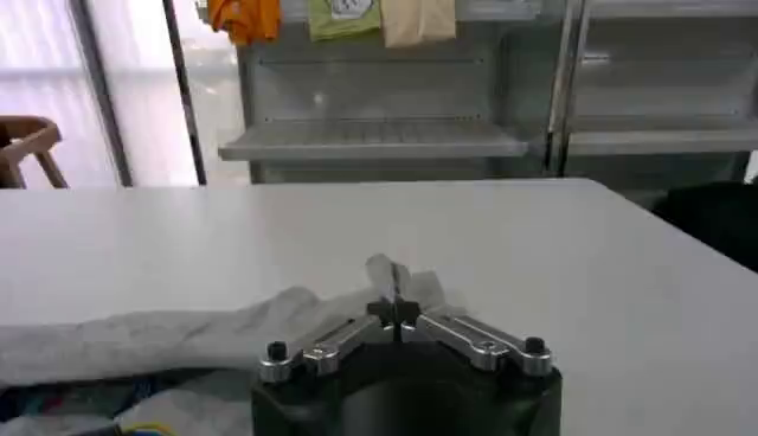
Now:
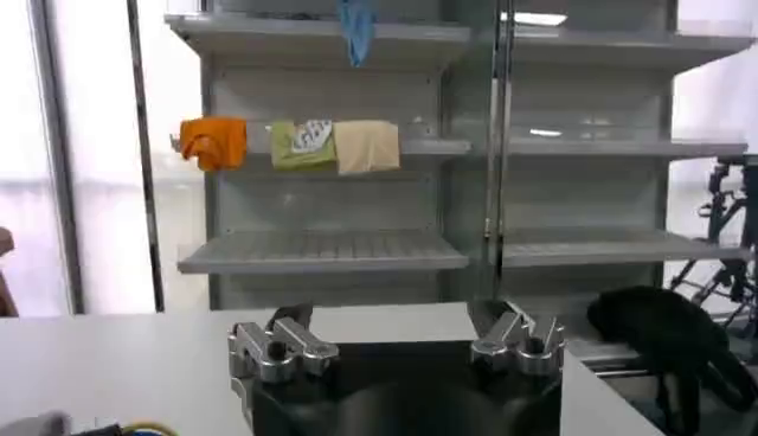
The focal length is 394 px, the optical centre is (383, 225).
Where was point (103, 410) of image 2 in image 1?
[152, 269]
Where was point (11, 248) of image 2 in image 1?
[58, 139]
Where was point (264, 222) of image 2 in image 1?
[303, 109]
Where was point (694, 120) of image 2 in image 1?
out of view
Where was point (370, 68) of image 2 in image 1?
out of view
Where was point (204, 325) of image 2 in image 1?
[246, 199]
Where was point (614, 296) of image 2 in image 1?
[686, 193]
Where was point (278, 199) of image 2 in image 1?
[317, 84]
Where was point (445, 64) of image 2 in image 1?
out of view
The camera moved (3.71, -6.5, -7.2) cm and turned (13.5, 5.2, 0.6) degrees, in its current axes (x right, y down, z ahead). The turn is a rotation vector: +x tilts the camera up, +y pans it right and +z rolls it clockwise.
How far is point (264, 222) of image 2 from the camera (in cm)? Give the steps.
Same point in image 1: (303, 109)
Lens distortion: small
Corrected for the turn = (303, 109) rotated by (-13.5, -5.2, -0.6) degrees = (268, 205)
Parallax in y = 205 - 222 = -17 px
Pixels from centre = 205 - 225 = -20 px
Depth = (focal length * move down - pixels from centre * move ahead) / parallax = (394 * (-6.5) - (-20) * (-7.2)) / (-17) = (-2561 - 144) / (-17) = -2705 / (-17) = 159.1 cm
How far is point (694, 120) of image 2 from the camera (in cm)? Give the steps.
Same point in image 1: out of view, so can't triangulate
Estimated depth: about 184.2 cm
